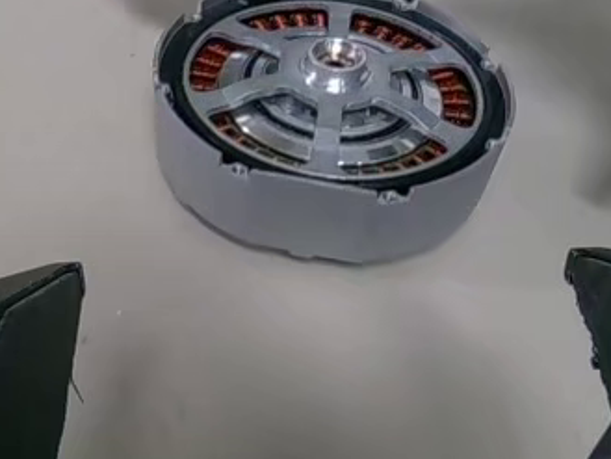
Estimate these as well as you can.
Q1. what is distance of the housing seen at (x=329, y=129) to the camera
Give it in millimetres.
A1. 171

Q2. Give me the direct distance from the housing seen at (x=329, y=129) to pixel (x=247, y=103). Give it in millimetres.
A2. 21

Q3. How far does pixel (x=45, y=344) lie from the point of view of this shot? Give it in millimetres.
A3. 87

Q4. Need depth of pixel (x=389, y=65) from the camera. Give it in millimetres.
A4. 186

Q5. which is deeper pixel (x=437, y=60) or pixel (x=392, y=393)
A5. pixel (x=437, y=60)

Q6. how far between pixel (x=346, y=58) and pixel (x=392, y=393)
Give it in millimetres.
A6. 83

Q7. Pixel (x=247, y=103) is how far from the camera? Give it in millimetres.
A7. 174

Q8. What's the distance between pixel (x=307, y=123) and pixel (x=437, y=60)? Give it in millimetres.
A8. 42

